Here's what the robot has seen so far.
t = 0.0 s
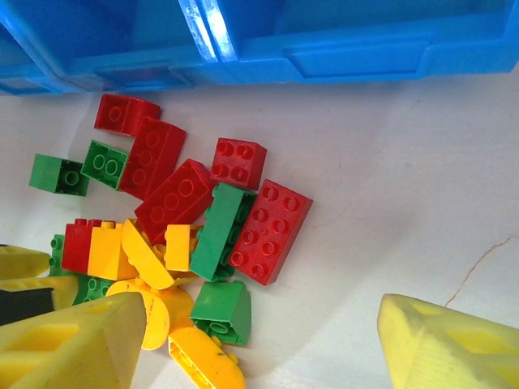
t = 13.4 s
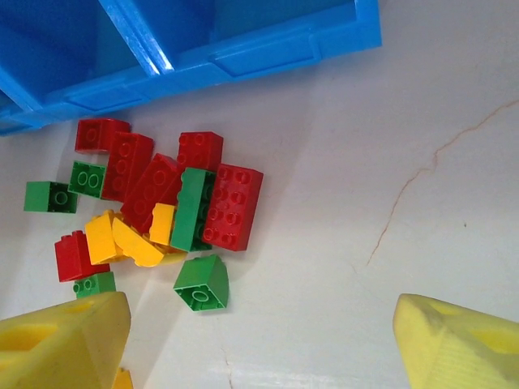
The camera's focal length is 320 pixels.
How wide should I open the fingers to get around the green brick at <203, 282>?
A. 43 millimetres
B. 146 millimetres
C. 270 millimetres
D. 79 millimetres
A.
